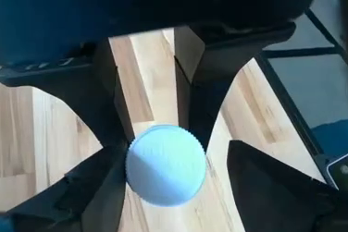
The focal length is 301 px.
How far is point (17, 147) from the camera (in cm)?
29.5
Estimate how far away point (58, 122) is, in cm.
32.1
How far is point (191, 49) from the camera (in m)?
0.104
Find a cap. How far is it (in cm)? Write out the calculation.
Position in the image: (165, 166)
Opposite edges: (165, 124), (165, 206)
Size in pixels = 206 - 124 = 82 px
Actual size: about 2.6 cm
Distance = focal length * actual size / size in pixels = 301 * 2.6 / 82 = 9.5 cm
